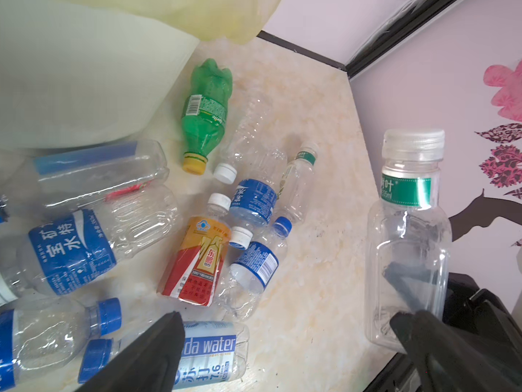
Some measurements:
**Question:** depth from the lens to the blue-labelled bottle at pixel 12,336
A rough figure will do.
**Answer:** 187 millimetres

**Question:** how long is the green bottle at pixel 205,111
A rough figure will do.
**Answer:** 162 millimetres

